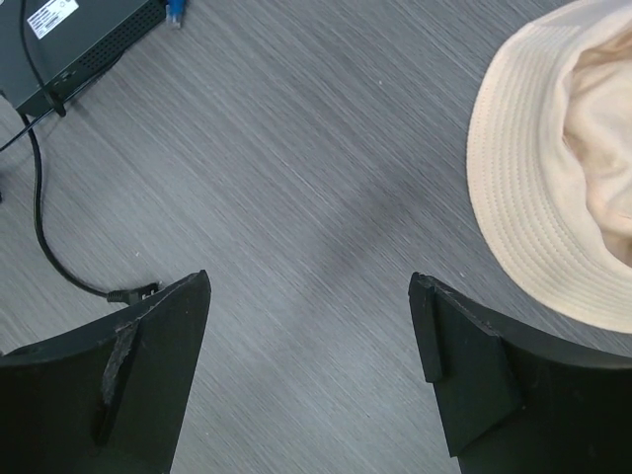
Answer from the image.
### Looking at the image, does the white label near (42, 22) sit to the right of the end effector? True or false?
False.

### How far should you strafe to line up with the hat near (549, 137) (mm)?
165 millimeters to the right.

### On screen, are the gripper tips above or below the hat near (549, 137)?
Below.

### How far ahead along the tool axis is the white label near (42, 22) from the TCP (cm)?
27.1 centimeters.

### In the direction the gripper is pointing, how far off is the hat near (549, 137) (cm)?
14.4 centimeters.

